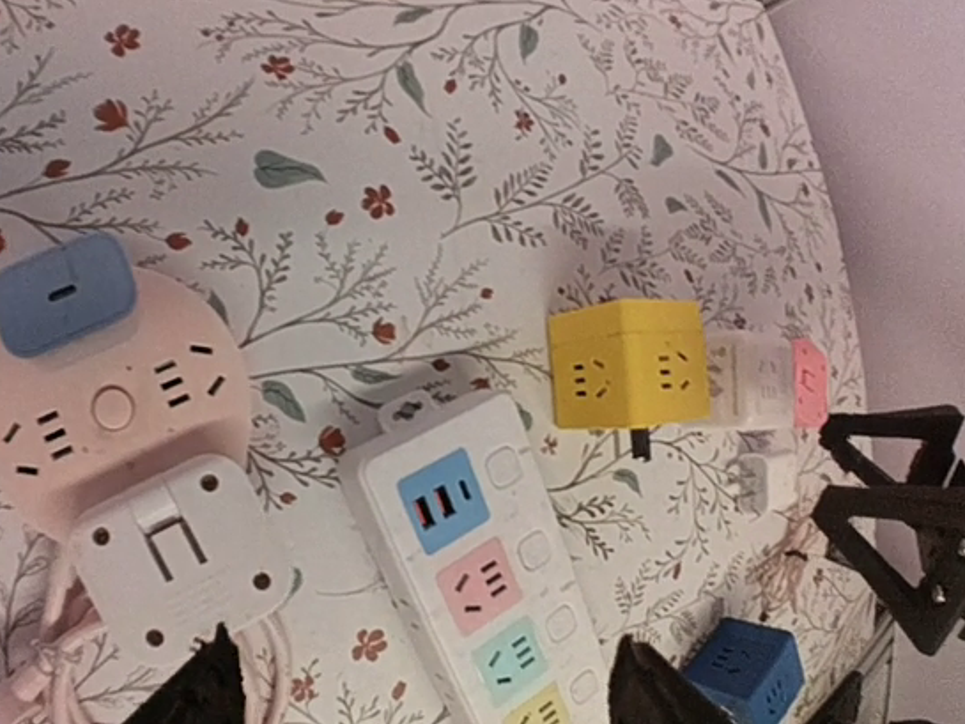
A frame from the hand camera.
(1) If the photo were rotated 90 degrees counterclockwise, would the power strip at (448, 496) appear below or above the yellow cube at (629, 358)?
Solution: below
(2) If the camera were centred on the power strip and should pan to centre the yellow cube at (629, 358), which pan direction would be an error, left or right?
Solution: left
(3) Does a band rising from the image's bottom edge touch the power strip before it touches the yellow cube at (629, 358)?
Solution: yes
